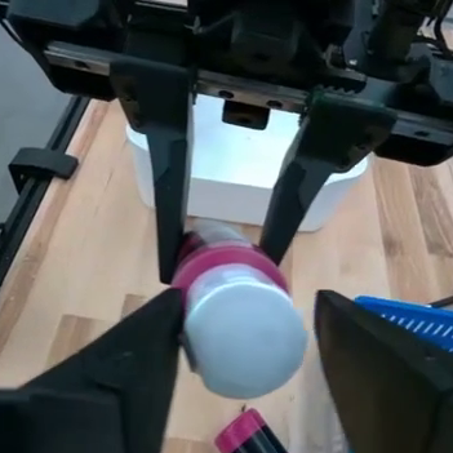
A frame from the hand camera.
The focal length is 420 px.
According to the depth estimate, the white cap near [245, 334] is 0.09 m from the camera.
